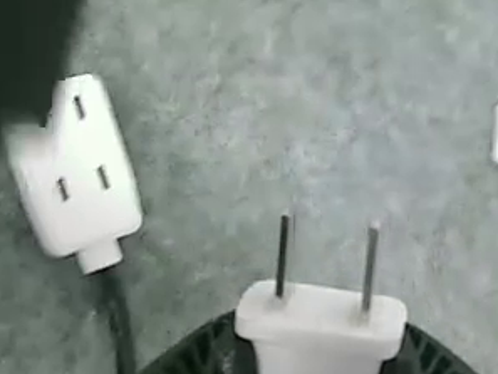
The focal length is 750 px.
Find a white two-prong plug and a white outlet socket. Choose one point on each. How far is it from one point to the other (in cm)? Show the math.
White two-prong plug: at (316, 337), depth ≈ 11.4 cm
White outlet socket: at (71, 168), depth ≈ 22.3 cm
Difference in the image plane ≈ 8.5 cm
Depth difference = 22.3 - 11.4 = 10.9 cm
Distance = √(difference in the image plane² + depth difference²) = √(8.5² + 10.9²) = 13.8 cm
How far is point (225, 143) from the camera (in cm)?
27.0
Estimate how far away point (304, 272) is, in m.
0.281
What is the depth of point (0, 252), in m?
0.230
